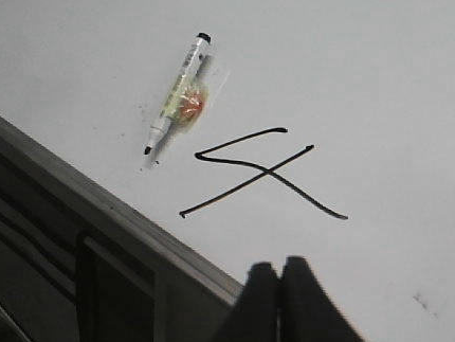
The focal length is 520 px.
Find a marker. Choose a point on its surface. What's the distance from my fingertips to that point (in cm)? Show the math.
Where the fingertips would meet: at (284, 297), depth ~ 11.7 cm
Marker: at (169, 109), depth ~ 47.0 cm
Forward = object depth - fingertip depth = 47.0 - 11.7 = 35.3 cm
Right of the fingertips ~ -10.2 cm
Down from the fingertips ~ -7.5 cm
Distance = sqrt(forward**2 + right**2 + down**2) = sqrt(35.3**2 + (-10.2)**2 + (-7.5)**2) = 37.5 cm
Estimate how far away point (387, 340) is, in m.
0.34
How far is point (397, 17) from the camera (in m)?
0.45
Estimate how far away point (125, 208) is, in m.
0.47
